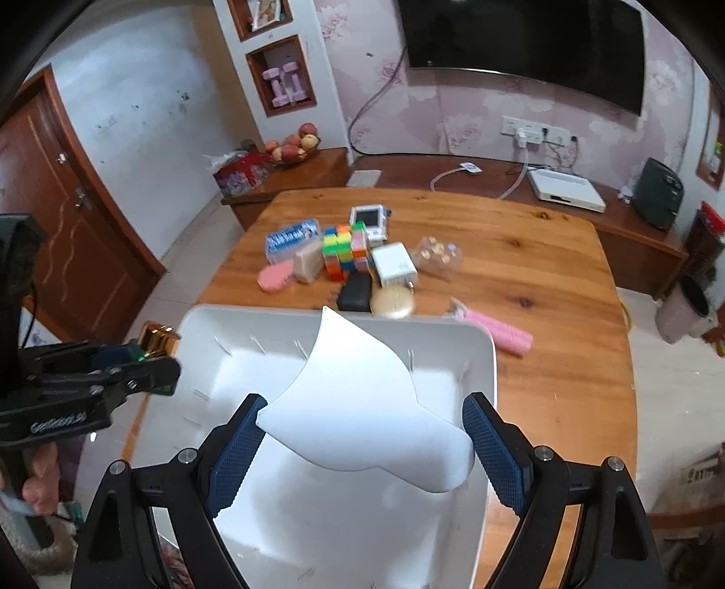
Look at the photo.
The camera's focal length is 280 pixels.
Operator: Tell me if point 278,198 is beyond 1200 millimetres from the camera.
Robot: No
Operator: Tell me if point 157,288 is beyond 3000 millimetres from the camera.
Robot: No
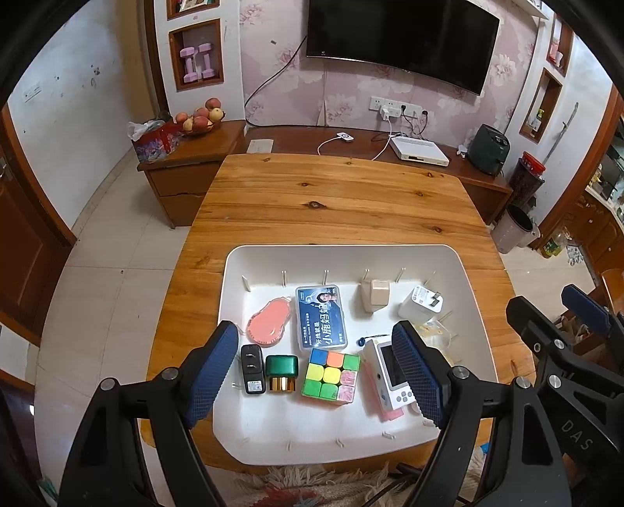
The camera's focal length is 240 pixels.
Operator: Tell me if point 417,91 is beyond 2200 millimetres from the camera.
Robot: No
Operator: Tell me if point 130,234 is beyond 2600 millimetres from the camera.
Robot: No
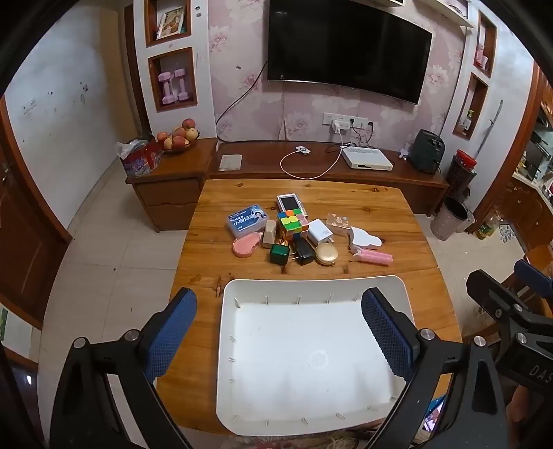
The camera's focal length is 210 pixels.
Operator: Tell me if point 235,105 is beyond 600 millimetres from the camera.
Robot: Yes
Operator: Tell me if point 231,80 is beyond 2100 millimetres from the camera.
Robot: No
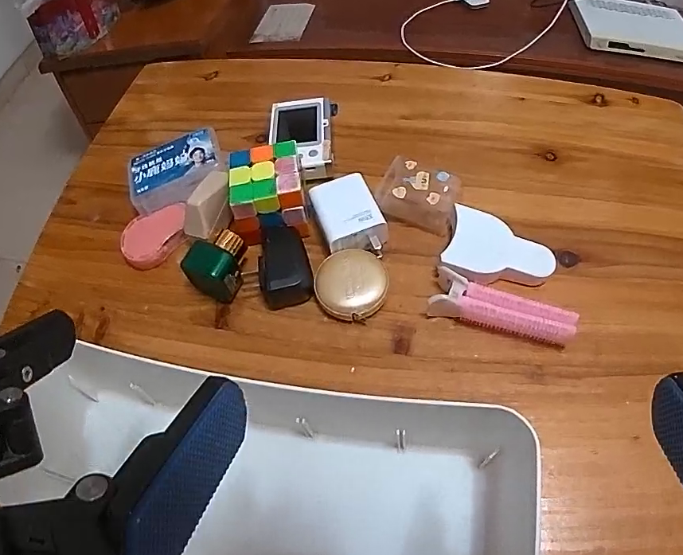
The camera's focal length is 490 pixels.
Operator: Tell me if point 462,333 is beyond 100 millimetres from the camera.
Robot: Yes
Operator: Tell me if point 384,34 is beyond 2000 millimetres from the camera.
Robot: No
